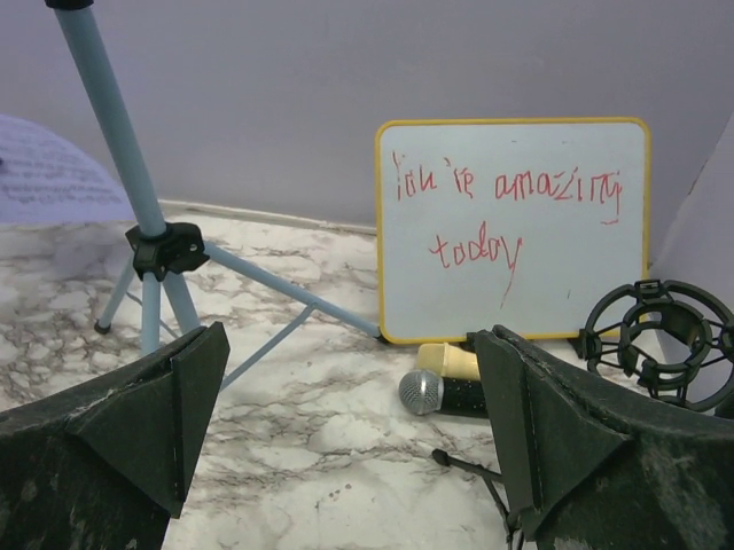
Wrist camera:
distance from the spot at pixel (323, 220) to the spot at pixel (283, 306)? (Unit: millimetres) 229mm
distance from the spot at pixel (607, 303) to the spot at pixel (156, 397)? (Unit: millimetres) 323mm
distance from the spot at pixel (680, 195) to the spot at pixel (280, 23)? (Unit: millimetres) 632mm
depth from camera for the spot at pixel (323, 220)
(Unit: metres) 0.827m
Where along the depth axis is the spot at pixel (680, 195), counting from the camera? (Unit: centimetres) 66.6cm
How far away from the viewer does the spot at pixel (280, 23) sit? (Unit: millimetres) 610mm
